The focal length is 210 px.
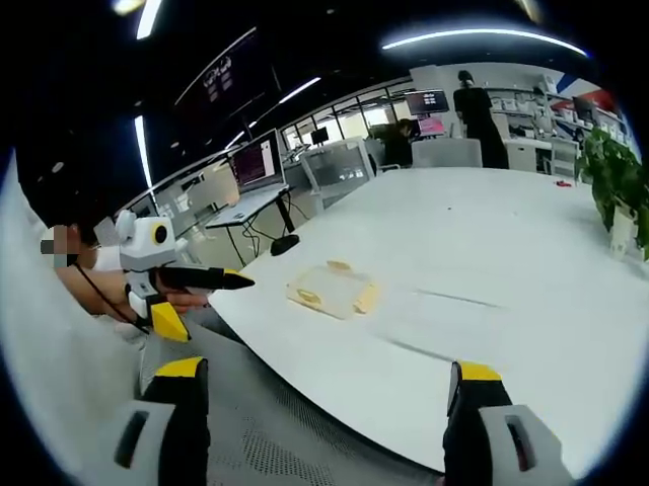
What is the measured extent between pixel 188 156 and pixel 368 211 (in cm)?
544.8

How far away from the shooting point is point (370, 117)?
4.29 metres

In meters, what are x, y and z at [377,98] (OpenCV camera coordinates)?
(1.226, -3.777, 3.928)

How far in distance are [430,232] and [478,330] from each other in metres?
0.30

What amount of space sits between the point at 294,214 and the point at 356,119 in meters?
3.25

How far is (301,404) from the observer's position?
0.24 meters

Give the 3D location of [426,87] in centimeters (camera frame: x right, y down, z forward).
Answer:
(218.5, -370.9, 314.8)

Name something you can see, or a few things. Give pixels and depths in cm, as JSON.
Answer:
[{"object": "table", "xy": [487, 273], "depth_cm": 29.8}, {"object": "container", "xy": [330, 291], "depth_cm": 41.2}]

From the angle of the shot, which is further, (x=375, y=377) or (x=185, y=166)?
(x=185, y=166)

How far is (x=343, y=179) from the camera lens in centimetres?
145.6

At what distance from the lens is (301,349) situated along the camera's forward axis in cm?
30.9

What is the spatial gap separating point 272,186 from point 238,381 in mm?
751

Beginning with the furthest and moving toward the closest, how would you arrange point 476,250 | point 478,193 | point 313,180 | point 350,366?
point 313,180 → point 478,193 → point 476,250 → point 350,366

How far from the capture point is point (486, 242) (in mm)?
363

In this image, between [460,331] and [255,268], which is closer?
[460,331]

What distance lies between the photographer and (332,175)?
1451 mm

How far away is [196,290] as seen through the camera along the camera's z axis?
0.25 metres

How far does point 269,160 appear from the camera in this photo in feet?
2.58
